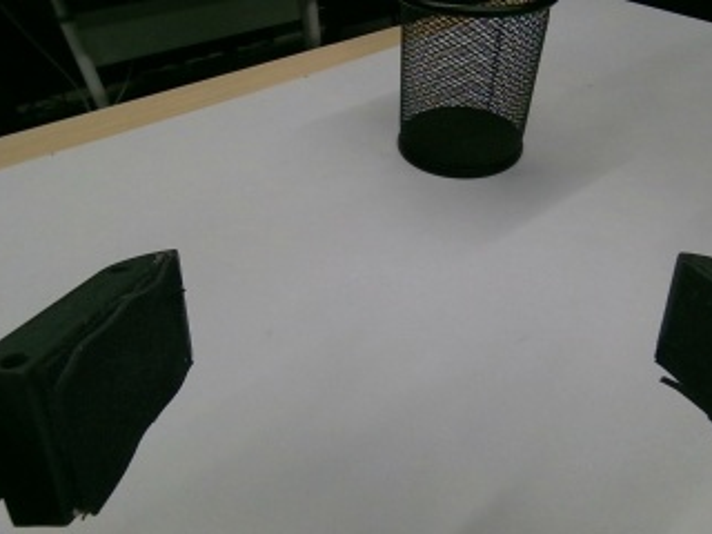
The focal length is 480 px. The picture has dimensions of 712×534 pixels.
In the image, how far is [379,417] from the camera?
0.187 metres

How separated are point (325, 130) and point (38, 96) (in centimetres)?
165.3

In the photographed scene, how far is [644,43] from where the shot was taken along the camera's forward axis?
0.439m

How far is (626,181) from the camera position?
0.287 meters

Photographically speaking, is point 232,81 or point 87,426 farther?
point 232,81

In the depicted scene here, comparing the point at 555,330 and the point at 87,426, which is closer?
the point at 87,426

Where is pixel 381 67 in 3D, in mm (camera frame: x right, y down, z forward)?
(23, -174, 422)

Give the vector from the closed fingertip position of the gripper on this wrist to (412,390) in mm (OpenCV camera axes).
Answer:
(6, 48, 84)

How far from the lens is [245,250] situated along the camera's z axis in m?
0.261

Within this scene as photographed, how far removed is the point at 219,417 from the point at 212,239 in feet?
0.358

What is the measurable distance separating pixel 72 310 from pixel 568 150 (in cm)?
31.6

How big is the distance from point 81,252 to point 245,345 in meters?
0.118

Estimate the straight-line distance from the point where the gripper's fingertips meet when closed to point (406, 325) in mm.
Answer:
110

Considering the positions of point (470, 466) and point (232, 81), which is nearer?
point (470, 466)

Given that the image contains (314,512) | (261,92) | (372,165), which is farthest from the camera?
(261,92)

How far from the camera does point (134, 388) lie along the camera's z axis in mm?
75

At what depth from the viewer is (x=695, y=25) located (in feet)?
1.539

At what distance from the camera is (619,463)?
0.548 ft

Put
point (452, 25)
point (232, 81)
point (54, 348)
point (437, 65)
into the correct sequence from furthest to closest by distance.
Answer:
point (232, 81) > point (437, 65) > point (452, 25) > point (54, 348)

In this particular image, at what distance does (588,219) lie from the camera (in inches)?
10.36

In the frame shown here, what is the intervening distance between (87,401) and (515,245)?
22.2cm

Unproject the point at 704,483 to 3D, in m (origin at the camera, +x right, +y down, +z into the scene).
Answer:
(0.122, 0.076, 0.159)

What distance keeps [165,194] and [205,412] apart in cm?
15.8

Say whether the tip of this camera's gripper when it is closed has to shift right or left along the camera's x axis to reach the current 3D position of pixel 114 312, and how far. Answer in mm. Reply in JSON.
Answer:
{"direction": "left", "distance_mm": 52}

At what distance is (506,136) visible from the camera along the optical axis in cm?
28.7

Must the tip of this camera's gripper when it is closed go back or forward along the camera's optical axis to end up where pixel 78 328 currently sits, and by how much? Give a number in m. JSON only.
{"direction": "back", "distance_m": 0.044}

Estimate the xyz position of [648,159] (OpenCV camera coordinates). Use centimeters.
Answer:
(19.2, -7.1, 30.3)
